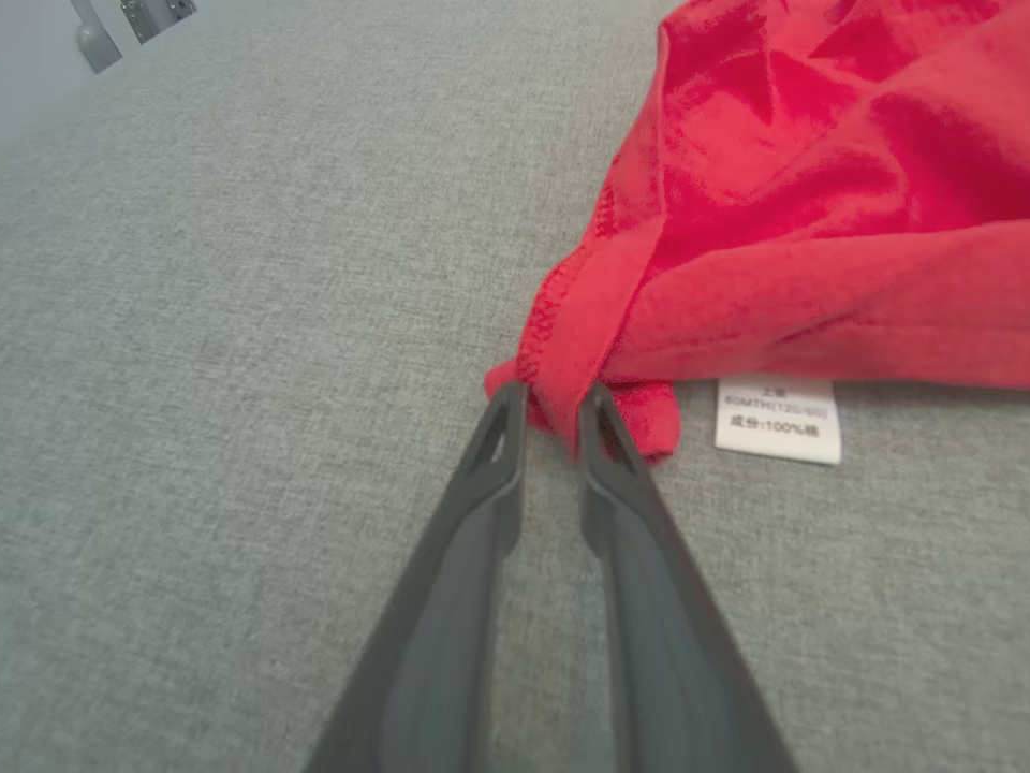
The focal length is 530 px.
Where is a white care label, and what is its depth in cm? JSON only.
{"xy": [776, 409], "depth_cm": 11.6}
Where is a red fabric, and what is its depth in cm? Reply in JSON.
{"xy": [876, 218], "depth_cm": 11.8}
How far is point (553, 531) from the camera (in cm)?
10.6
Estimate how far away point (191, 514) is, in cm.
11.3
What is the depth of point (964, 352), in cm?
10.6
